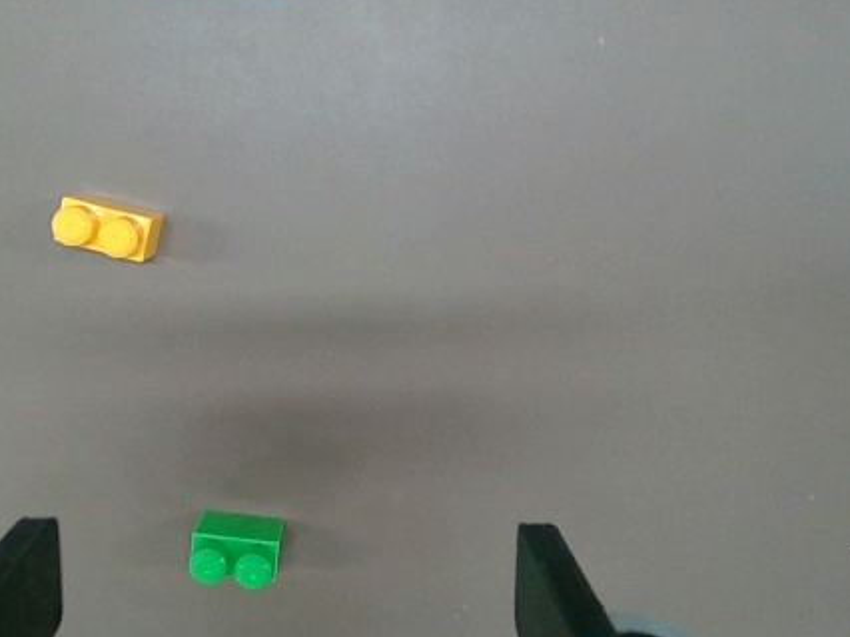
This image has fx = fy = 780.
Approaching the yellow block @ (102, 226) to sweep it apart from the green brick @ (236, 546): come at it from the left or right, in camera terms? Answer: right
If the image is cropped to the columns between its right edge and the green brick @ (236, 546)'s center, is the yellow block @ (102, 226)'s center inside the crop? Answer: no
